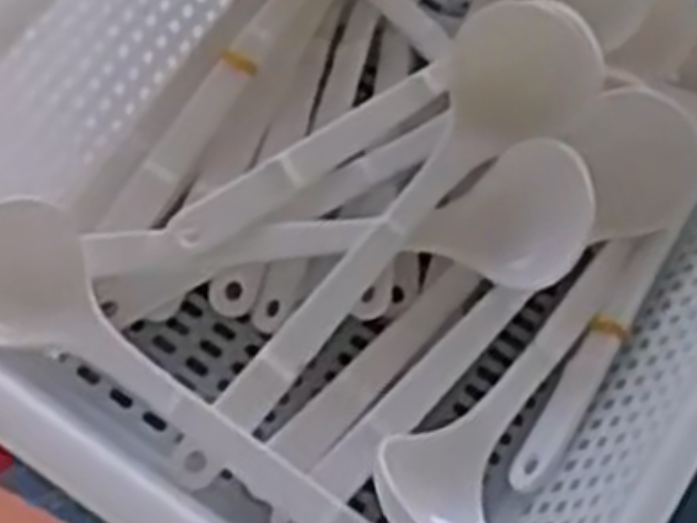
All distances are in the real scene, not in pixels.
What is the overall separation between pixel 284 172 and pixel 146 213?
7.0cm

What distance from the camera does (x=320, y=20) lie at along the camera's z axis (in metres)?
0.706

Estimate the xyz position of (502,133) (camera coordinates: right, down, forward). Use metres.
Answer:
(0.073, -0.061, 0.665)

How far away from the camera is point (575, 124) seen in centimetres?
65.1

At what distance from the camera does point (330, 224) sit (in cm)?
65.9

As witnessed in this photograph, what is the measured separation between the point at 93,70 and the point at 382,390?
0.680ft

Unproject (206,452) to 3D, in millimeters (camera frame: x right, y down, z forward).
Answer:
(-64, 86, 635)

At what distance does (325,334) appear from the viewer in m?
0.644

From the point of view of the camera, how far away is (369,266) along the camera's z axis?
64.7 cm

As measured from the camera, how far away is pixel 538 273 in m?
0.651

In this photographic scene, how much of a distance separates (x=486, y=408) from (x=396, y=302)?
0.222 feet

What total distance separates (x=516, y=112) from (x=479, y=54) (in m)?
0.035

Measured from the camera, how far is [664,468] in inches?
21.40

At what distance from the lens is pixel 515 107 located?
26.07 inches

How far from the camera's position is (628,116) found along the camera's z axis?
0.666m

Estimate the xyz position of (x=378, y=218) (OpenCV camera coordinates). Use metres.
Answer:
(0.014, -0.020, 0.652)

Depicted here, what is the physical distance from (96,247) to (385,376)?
148 mm

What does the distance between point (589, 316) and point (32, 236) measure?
0.869 ft
